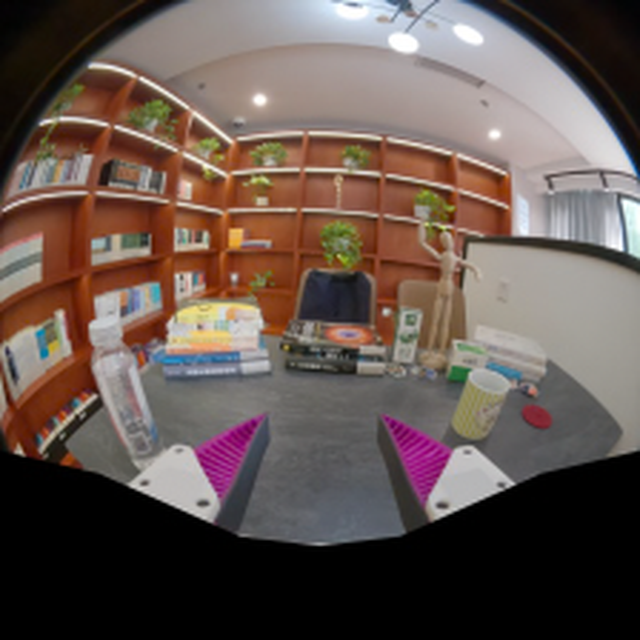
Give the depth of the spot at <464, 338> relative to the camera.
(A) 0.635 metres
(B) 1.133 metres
B
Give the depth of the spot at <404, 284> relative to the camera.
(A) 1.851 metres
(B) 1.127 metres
B
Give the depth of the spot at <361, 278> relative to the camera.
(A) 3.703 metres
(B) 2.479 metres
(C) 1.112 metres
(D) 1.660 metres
C
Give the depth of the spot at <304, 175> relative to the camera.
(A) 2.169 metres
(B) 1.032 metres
A
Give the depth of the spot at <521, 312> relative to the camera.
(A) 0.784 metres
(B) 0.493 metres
A
